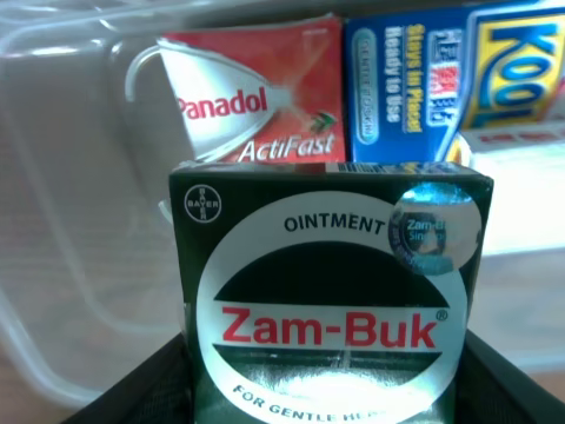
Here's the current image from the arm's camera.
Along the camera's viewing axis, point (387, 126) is 16 centimeters out.
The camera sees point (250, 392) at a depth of 8 centimeters.
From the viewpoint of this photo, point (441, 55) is 15 centimeters away.
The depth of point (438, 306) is 7 centimeters.
